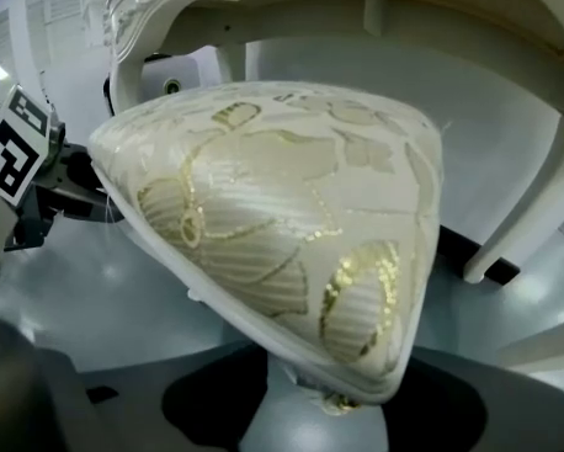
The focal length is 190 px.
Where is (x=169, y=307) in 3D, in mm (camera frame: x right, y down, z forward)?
(-330, 220, 483)

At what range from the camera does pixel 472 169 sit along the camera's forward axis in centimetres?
31.5

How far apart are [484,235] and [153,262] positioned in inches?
41.76

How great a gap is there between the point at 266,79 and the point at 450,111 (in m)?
0.561

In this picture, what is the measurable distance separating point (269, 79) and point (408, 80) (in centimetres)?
43.5

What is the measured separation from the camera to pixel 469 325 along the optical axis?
1.022 ft

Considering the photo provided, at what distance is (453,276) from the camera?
408 millimetres

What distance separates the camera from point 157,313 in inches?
18.79

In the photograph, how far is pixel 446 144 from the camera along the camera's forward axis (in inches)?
13.28

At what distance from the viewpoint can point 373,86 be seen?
15.08 inches

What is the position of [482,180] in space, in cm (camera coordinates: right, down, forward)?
(50.1, -13.8, 30.7)

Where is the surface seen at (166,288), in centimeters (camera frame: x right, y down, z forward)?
(-35.0, 17.6, 51.6)

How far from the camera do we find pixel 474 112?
0.819 ft

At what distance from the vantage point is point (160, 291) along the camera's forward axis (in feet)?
1.687

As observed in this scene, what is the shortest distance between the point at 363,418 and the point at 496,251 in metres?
0.543

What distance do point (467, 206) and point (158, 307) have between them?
3.079 ft

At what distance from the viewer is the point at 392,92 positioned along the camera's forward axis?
1.188ft
